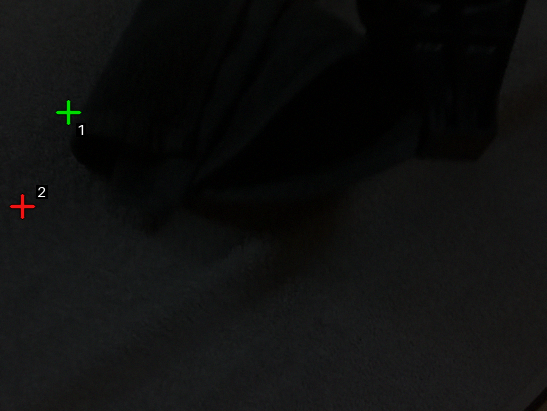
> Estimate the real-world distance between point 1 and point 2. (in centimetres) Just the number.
5.8
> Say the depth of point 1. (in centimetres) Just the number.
38.1
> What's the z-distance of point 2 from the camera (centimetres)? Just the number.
35.4
